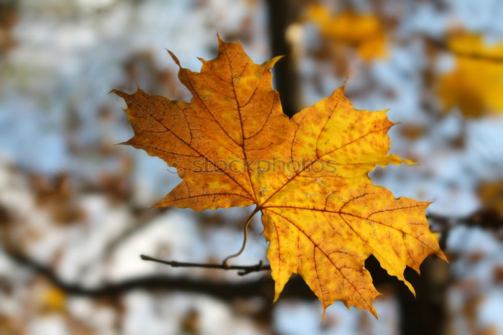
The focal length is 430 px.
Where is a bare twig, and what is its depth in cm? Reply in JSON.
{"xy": [207, 265], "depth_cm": 18.1}
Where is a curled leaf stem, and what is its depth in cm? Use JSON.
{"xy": [244, 239], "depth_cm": 17.4}
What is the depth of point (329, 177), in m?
0.178
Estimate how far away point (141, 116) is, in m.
0.168
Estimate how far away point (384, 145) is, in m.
0.165
